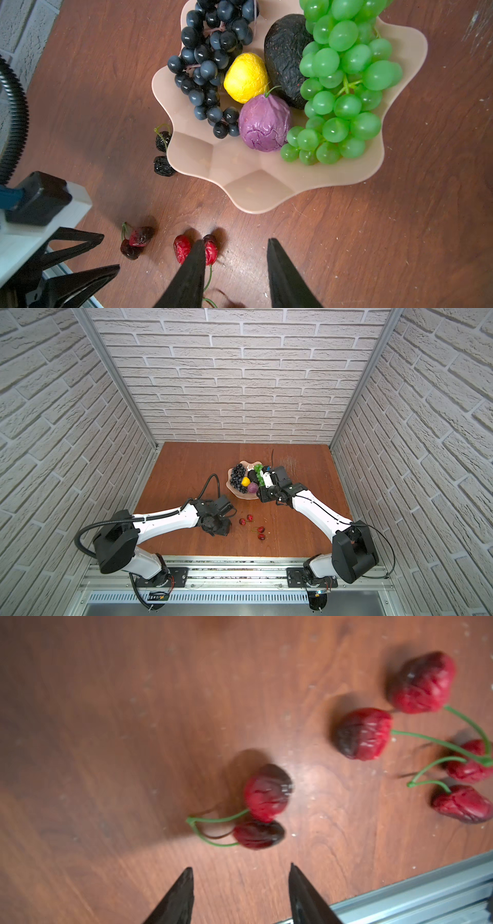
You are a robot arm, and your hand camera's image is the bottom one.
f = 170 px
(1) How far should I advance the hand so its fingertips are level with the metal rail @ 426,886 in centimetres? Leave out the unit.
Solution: 5.1
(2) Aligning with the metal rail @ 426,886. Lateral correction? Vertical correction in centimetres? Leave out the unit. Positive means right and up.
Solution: [+19.7, -9.2]
